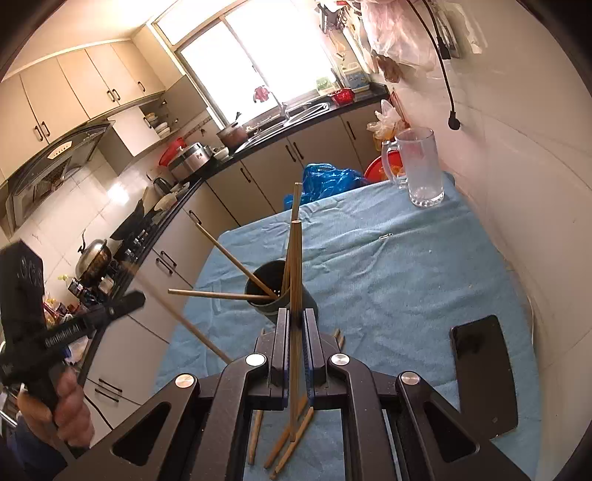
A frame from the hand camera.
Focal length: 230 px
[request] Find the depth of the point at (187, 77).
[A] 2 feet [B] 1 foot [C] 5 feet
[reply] C
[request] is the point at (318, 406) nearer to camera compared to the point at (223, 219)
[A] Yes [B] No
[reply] A
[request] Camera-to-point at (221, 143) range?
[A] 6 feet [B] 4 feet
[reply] A
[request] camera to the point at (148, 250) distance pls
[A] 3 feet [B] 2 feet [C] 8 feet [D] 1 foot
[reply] A
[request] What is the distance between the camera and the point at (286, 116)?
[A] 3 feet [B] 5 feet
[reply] B
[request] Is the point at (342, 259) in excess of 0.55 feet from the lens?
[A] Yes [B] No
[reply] A
